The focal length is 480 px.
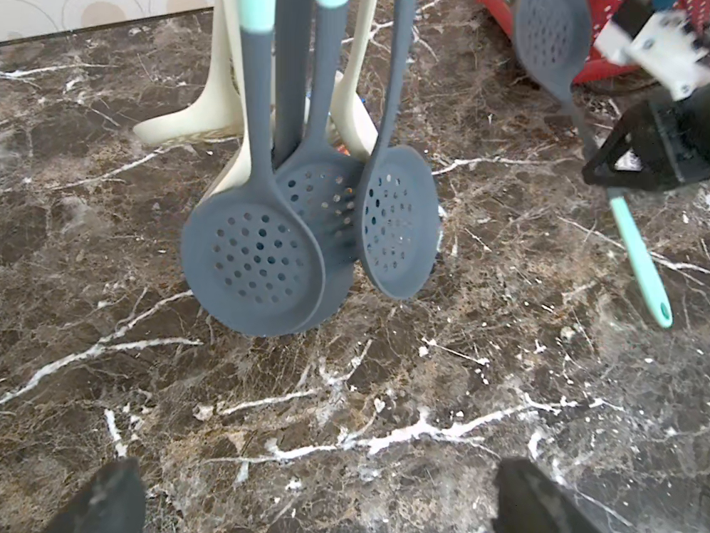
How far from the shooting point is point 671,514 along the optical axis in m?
0.442

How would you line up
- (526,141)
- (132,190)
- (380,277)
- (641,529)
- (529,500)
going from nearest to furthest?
1. (529,500)
2. (380,277)
3. (641,529)
4. (132,190)
5. (526,141)

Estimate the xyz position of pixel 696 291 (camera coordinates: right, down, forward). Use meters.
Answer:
(0.351, 0.019, 0.534)

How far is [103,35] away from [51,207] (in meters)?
0.239

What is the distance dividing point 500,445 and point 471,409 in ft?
0.114

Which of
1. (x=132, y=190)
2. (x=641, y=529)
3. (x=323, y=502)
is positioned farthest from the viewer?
(x=132, y=190)

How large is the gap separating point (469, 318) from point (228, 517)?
26.6 centimetres

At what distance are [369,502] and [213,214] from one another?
0.250 metres

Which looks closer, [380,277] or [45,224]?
[380,277]

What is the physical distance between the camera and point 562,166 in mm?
577

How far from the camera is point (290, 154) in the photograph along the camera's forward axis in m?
0.310

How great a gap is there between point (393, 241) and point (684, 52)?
26.3cm

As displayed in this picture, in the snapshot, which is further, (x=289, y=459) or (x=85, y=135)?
(x=85, y=135)

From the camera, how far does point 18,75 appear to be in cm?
51.6

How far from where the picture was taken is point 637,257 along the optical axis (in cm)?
47.3

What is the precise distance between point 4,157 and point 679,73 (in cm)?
63.1

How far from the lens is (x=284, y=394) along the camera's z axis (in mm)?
427

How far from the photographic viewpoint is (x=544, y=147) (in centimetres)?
58.3

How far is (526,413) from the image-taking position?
455 mm

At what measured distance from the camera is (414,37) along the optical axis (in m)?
0.633

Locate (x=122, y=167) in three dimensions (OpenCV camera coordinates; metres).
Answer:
(-0.253, -0.101, 0.490)

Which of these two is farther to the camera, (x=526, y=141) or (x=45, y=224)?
(x=526, y=141)

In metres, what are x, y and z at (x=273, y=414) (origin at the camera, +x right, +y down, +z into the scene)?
(-0.072, 0.115, 0.420)
